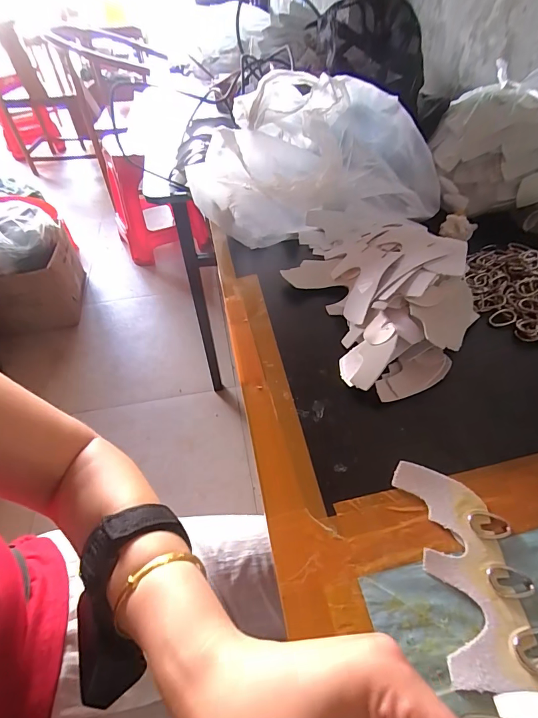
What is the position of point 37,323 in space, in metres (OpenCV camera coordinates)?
(-0.906, -0.140, 1.477)

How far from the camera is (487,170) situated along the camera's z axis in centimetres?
50.1

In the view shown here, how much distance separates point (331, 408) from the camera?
1.128ft

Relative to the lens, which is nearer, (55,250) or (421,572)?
(421,572)

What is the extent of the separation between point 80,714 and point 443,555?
27.9 cm

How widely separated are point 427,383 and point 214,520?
32.9cm

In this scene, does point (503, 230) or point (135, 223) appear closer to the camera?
point (503, 230)

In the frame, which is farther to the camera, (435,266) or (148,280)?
(148,280)

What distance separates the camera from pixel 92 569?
22.5cm

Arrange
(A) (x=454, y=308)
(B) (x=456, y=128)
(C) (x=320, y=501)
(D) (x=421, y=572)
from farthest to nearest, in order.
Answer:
(B) (x=456, y=128)
(A) (x=454, y=308)
(C) (x=320, y=501)
(D) (x=421, y=572)

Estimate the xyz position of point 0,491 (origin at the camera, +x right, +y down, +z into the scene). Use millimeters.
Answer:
(-185, 91, 260)

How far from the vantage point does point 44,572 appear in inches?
13.50

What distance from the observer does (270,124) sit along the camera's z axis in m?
0.479

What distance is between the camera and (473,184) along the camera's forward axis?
0.513m

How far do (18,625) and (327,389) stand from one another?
1.008ft

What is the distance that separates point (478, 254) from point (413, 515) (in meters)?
0.363

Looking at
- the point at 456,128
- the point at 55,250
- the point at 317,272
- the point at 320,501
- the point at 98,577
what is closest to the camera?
the point at 98,577

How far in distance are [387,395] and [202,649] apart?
24.3 centimetres

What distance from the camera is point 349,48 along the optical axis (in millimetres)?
598

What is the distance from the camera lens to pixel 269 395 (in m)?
0.357

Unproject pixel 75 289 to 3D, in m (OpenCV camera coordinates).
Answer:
(-0.792, -0.285, 1.544)

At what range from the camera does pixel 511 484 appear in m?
0.289

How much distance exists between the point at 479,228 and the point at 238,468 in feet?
2.719
